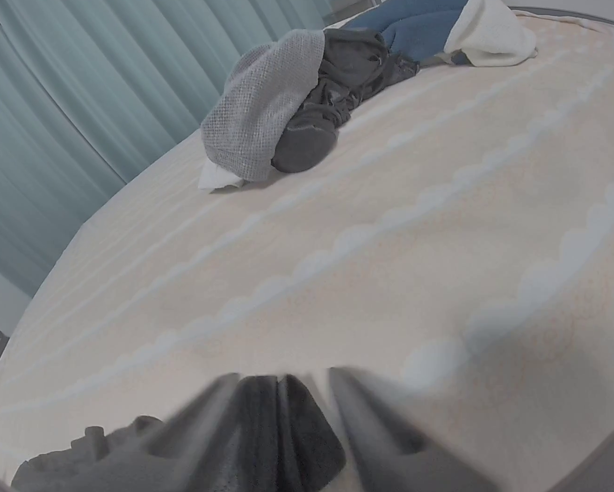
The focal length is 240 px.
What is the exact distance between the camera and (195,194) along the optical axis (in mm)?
322

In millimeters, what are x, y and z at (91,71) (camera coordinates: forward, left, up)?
(809, 1115, 949)

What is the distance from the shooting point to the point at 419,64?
0.289m

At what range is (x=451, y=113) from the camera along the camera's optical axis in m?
0.187

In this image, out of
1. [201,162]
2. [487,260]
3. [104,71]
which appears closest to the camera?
[487,260]

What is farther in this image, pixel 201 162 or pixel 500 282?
pixel 201 162

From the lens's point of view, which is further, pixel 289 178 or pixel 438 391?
pixel 289 178

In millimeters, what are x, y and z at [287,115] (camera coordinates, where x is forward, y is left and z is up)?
(205, 15, 119)

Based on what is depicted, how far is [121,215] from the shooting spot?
530 mm

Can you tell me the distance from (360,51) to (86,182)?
1683 millimetres

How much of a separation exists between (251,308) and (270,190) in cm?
12.3

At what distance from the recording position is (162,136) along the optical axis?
1.162 meters

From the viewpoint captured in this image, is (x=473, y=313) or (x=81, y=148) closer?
(x=473, y=313)

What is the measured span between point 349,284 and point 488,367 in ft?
0.234

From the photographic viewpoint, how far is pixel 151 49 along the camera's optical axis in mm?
882

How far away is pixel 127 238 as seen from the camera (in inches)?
14.08

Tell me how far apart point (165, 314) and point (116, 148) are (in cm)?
149.2

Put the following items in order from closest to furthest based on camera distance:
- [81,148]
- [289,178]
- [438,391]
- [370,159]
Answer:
[438,391], [370,159], [289,178], [81,148]

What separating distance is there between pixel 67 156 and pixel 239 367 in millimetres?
1751

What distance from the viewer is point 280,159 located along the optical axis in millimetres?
219

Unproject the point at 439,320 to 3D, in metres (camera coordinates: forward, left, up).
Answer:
(0.091, -0.054, -0.030)

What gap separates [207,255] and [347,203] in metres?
0.123

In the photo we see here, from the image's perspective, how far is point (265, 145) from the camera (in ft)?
0.660
